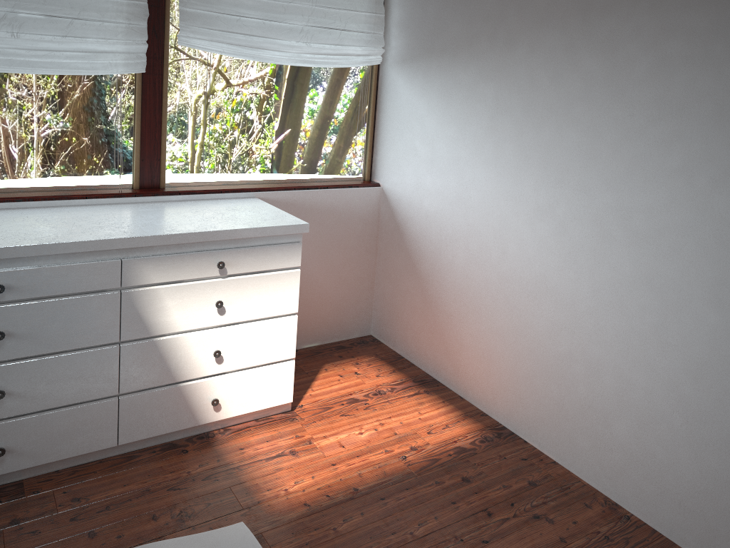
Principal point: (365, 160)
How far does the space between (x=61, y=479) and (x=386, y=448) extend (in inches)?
48.9

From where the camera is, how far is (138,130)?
2.94 m

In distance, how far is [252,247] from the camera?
258 cm

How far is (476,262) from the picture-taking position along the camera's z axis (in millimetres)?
2979

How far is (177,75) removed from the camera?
3019 millimetres

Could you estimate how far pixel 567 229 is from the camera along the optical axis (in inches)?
99.8

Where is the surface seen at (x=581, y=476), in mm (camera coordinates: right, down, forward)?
(867, 1262, 2491)

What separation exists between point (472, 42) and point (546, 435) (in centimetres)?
178

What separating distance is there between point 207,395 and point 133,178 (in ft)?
3.53

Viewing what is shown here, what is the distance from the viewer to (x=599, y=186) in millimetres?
2403

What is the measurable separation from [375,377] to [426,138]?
1.27 m

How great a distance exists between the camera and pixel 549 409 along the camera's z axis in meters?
2.62

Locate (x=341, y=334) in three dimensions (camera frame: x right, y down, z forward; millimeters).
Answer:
(-135, 1010, 3631)

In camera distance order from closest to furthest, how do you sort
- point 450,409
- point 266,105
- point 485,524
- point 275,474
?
point 485,524 → point 275,474 → point 450,409 → point 266,105

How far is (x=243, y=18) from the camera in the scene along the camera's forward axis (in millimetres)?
3066

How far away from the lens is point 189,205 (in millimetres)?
2903

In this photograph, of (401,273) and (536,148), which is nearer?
(536,148)

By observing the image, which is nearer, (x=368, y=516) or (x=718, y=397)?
(x=718, y=397)

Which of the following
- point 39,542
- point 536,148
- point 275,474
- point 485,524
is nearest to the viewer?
point 39,542

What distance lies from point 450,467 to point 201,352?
111 centimetres

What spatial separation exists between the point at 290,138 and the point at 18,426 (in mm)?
1802

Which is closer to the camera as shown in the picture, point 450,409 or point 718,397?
point 718,397

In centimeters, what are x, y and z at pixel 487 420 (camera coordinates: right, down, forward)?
(57, 120, 288)
